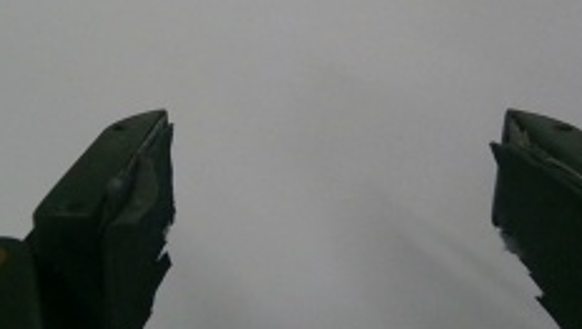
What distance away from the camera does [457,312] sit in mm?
153

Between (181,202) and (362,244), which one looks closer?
(362,244)

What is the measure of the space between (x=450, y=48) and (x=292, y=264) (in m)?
0.09

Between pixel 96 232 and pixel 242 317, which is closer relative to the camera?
pixel 96 232

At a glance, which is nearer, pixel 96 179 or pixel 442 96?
pixel 96 179

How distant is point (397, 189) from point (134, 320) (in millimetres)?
106

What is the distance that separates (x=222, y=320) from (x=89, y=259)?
0.363 feet

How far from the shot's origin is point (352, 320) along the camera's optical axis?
16.1 cm

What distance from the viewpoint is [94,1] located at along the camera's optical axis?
9.66 inches

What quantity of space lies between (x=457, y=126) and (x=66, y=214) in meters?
0.13

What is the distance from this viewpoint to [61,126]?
22.5 cm

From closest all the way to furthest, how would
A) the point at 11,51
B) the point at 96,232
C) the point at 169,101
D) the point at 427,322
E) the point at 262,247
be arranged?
the point at 96,232 → the point at 427,322 → the point at 262,247 → the point at 169,101 → the point at 11,51

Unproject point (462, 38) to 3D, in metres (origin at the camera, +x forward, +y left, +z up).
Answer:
(0.180, -0.057, 0.042)

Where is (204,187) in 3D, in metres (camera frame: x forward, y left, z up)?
(0.193, 0.030, -0.008)

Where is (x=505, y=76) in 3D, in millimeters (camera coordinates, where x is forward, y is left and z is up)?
(170, -68, 28)

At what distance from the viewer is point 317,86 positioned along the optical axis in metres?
0.19

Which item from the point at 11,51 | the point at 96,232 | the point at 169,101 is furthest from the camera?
the point at 11,51

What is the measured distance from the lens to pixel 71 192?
0.241ft

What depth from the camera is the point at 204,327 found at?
0.17m

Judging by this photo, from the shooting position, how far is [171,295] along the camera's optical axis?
0.18 meters

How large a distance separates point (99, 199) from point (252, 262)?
0.11 meters

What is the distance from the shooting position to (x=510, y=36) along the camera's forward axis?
0.17 meters

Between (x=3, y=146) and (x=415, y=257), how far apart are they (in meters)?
0.18
